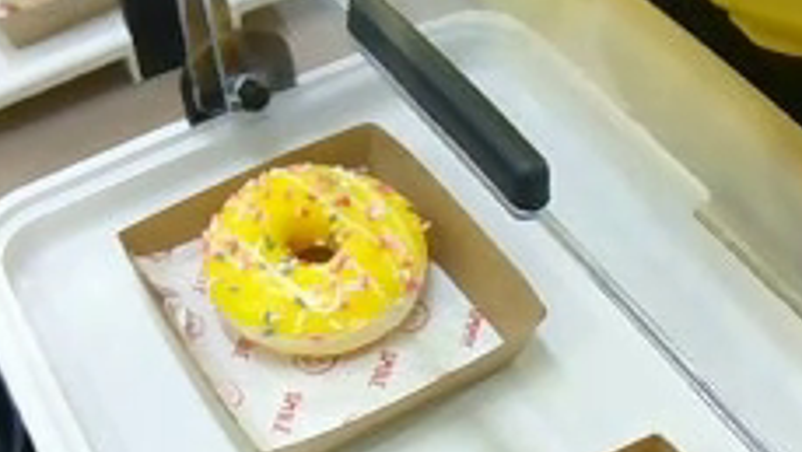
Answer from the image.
Q: How wide must the gripper open to fit around the yellow donut in metres? A rough figure will do. Tell me briefly.
A: Probably around 0.09 m.
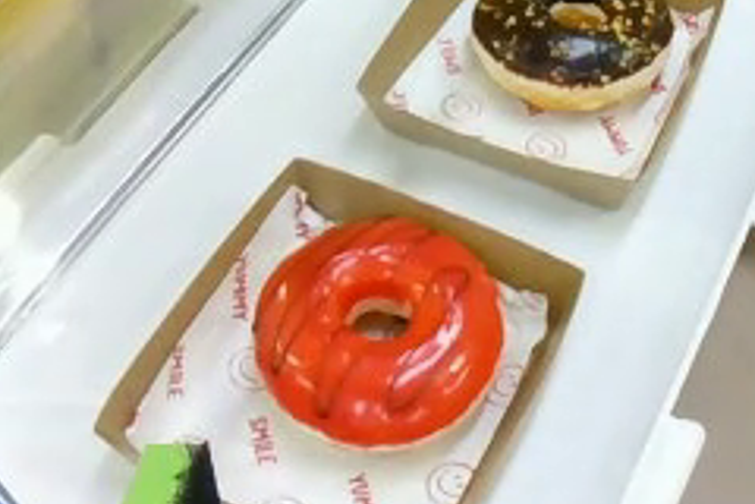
Q: How wide must the gripper open to fit around the red-glazed donut at [357, 389] in metres? A rough figure will do. Tell me briefly.
A: Probably around 0.09 m.
